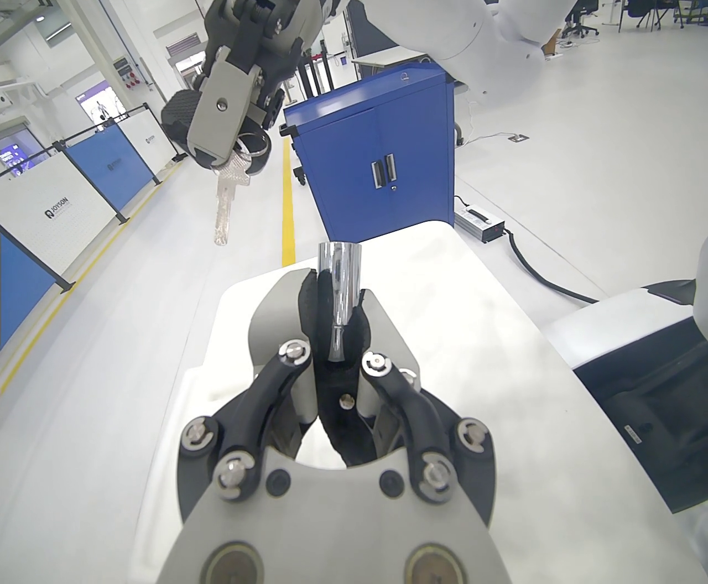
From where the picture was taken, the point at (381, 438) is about 0.08 meters away.
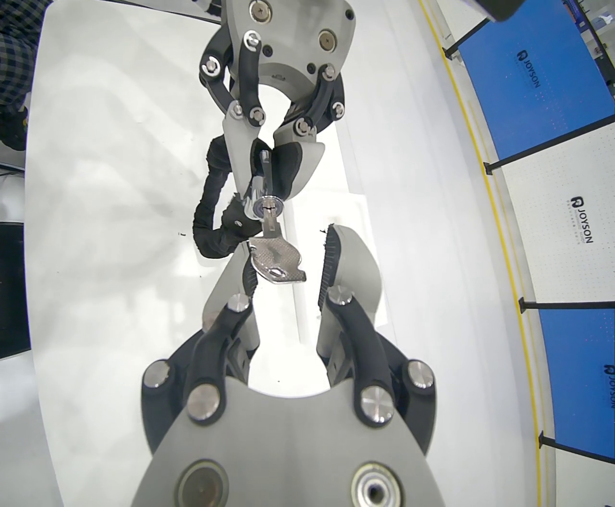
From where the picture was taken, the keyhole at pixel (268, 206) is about 0.14 meters away.
